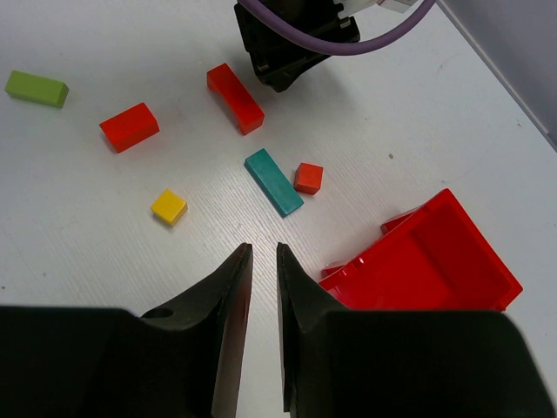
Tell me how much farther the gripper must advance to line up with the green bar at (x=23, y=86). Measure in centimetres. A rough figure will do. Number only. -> 23
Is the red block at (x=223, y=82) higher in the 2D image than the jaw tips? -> Yes
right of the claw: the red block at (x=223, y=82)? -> No
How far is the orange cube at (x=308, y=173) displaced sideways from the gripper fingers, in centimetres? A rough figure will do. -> right 4
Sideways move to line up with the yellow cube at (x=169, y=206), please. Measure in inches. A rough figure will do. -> left 4
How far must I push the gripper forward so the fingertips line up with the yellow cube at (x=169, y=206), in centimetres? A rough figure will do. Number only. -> 13
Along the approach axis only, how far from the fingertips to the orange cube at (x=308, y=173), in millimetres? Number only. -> 180
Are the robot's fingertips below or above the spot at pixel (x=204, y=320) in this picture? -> Above
